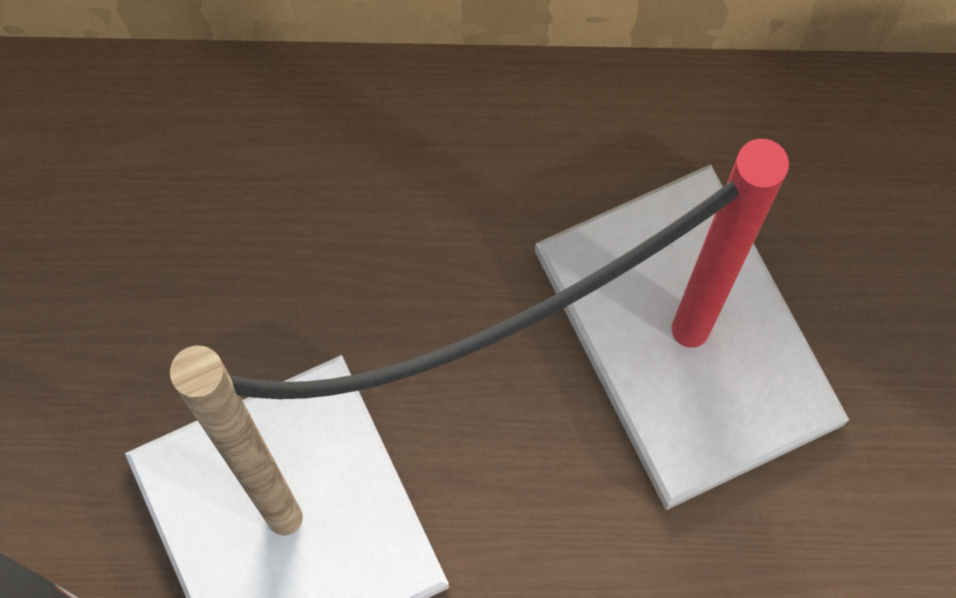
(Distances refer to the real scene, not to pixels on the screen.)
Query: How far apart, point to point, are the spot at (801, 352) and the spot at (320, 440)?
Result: Around 20.2 cm
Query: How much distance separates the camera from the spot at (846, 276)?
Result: Around 77.7 cm
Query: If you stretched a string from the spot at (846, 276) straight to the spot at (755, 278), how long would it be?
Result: Around 4.5 cm
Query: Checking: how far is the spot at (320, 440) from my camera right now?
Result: Around 74.1 cm
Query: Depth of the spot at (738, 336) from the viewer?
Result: Around 75.4 cm
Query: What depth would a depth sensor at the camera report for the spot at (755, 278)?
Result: Around 76.1 cm
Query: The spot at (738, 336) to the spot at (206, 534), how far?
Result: Around 23.3 cm
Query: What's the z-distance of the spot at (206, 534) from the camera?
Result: Around 73.1 cm
